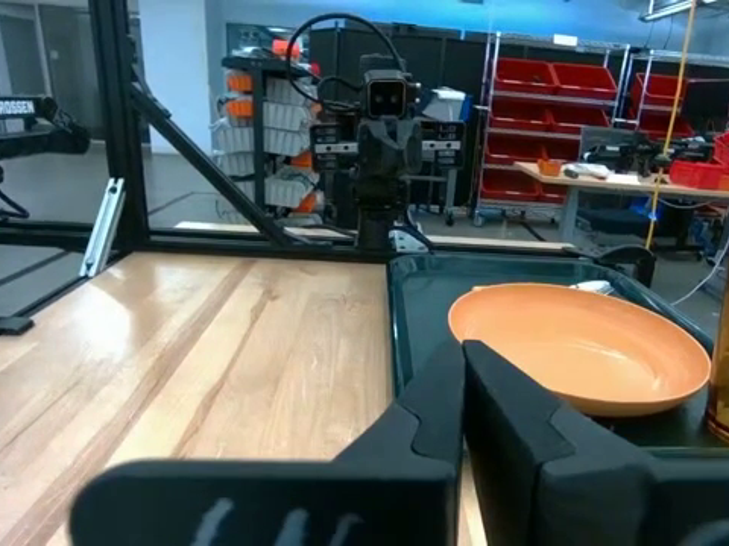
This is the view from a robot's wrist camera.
deeper of the surface at [687, 249] and the surface at [681, 161] = The surface at [687, 249]
camera-to-surface at [532, 489] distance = 0.06m
depth offset the surface at [638, 96] relative to the surface at [17, 244] = 2.77m
dist the surface at [245, 410] to the surface at [687, 249] = 4.04m
the surface at [245, 410] camera range = 0.39m
spatial distance the surface at [638, 96] to the surface at [17, 244] = 3.98m
range to the surface at [655, 106] = 3.47m
